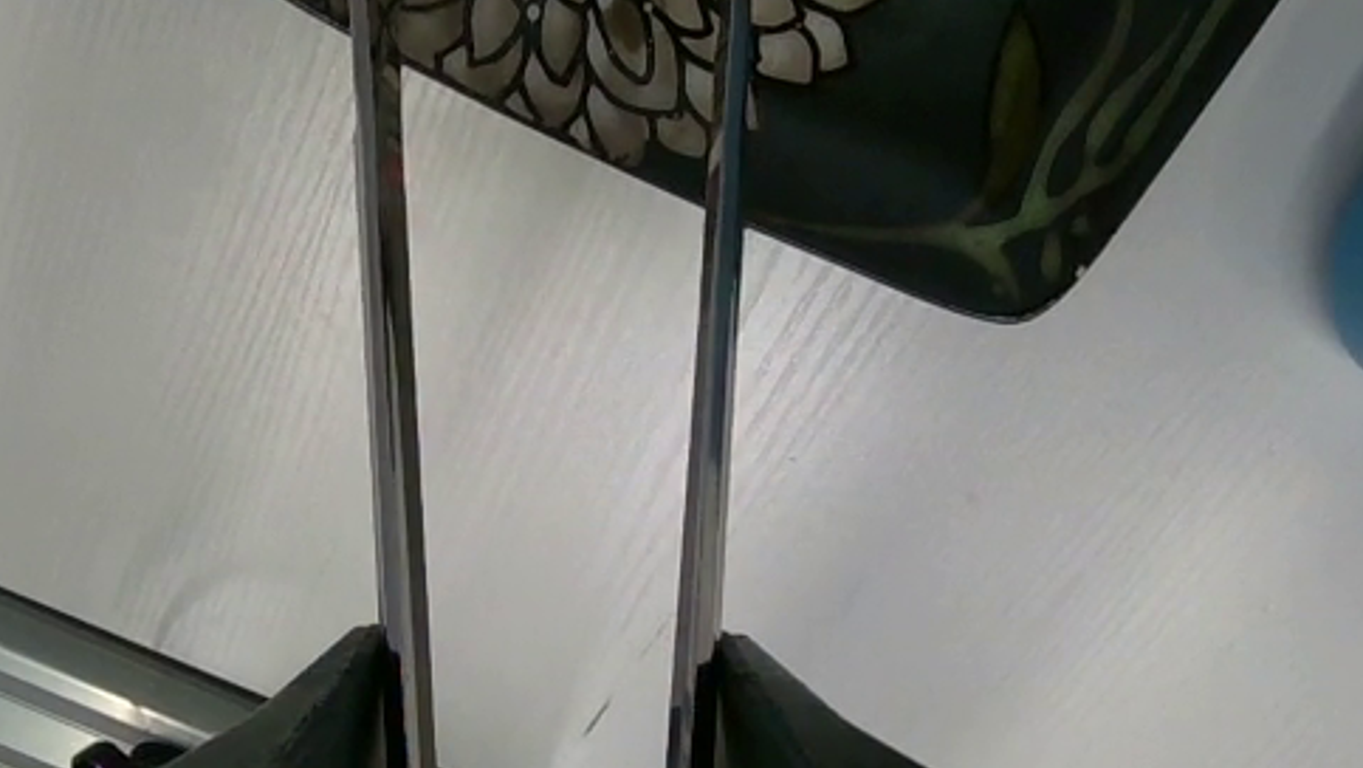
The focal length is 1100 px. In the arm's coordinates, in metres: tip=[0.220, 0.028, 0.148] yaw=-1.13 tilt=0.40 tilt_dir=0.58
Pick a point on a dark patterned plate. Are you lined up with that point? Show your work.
Dark patterned plate: at (1003, 12)
Spot straight below the gripper: (598, 337)
Gap right in the picture ≈ 0.082 m
Gap up in the picture ≈ 0.077 m
Picture right, in the arm's axes = (cos(yaw), sin(yaw)) = (cos(-1.13), sin(-1.13)) = (0.427, -0.904)
Picture up, in the arm's axes = (-sin(yaw), cos(yaw)) = (0.904, 0.427)
Move = gap right · picture right + gap up · picture up = 0.082 · (0.427, -0.904) + 0.077 · (0.904, 0.427) = (0.105, -0.041) m
New position = tip + move = (0.220, 0.028) + (0.105, -0.041) = (0.325, -0.013) m
Distance to move = √(0.105² + (-0.041)²) = 0.113 m
Lined up (within 0.02 m)? 0.113 ≥ 0.02, so no
